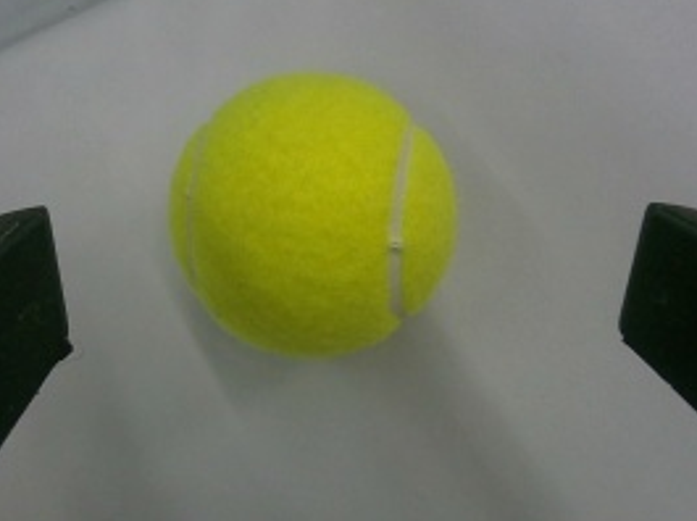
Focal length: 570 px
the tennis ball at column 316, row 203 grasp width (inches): 2.3
